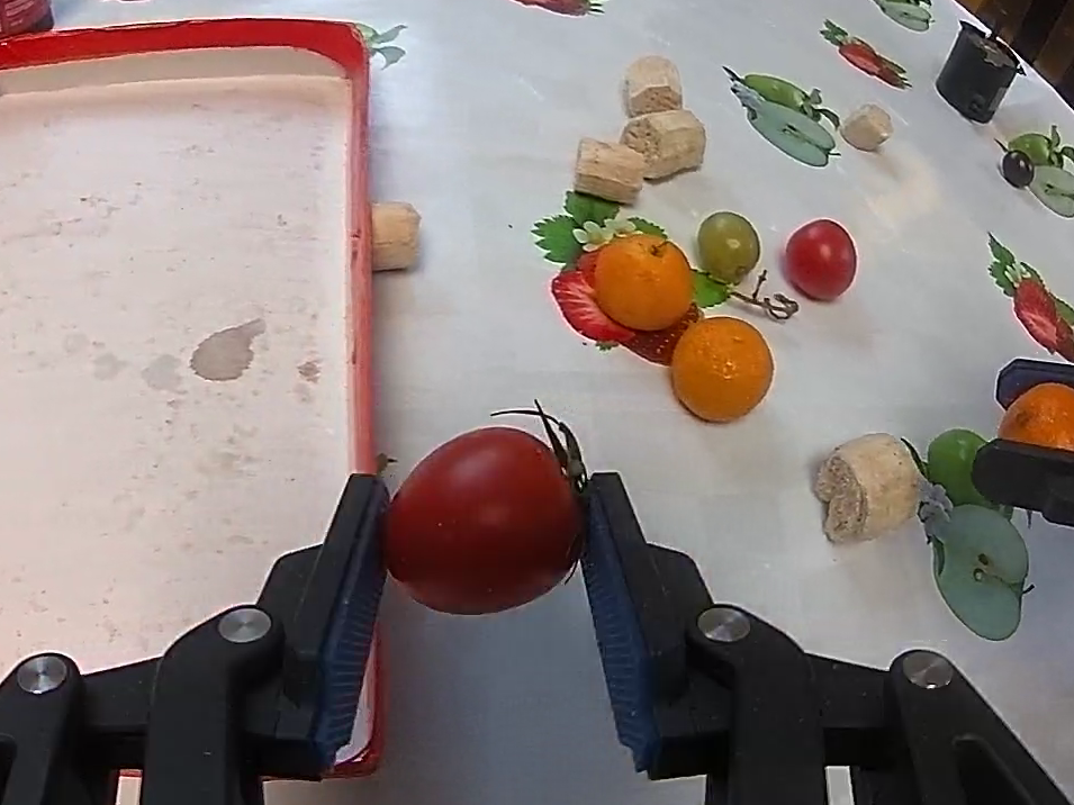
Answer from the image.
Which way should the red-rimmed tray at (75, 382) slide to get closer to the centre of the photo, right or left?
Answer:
right
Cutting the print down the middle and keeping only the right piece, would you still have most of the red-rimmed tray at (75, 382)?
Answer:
no
